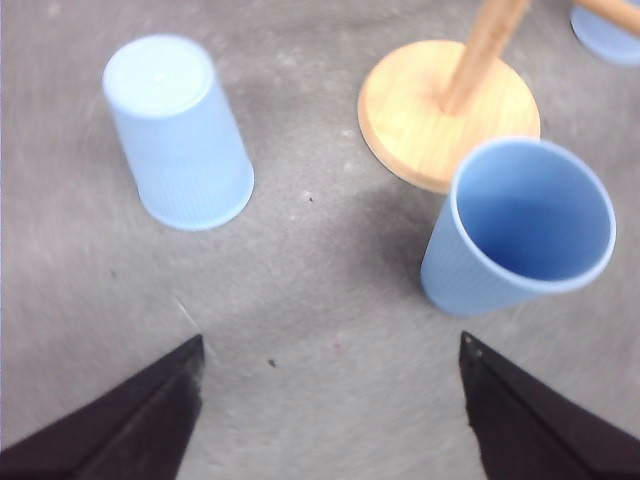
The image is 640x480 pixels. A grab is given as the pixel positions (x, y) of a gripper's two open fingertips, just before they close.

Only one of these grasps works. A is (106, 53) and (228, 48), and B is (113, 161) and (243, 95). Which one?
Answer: B

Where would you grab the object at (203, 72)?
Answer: [[100, 142], [244, 104]]

